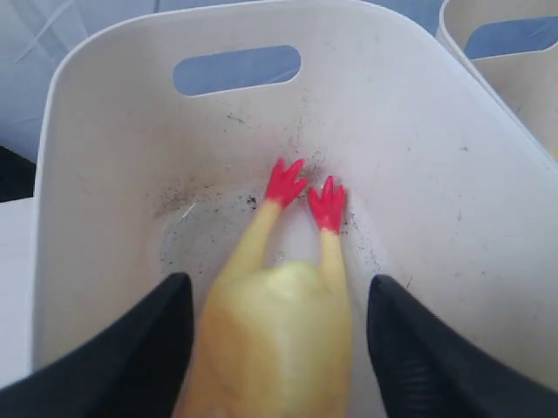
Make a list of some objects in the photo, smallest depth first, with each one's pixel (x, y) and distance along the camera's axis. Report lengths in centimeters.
yellow rubber chicken: [274, 342], 18.9 cm
white plastic bin: [140, 180], 25.6 cm
white plastic bin: [524, 84], 32.2 cm

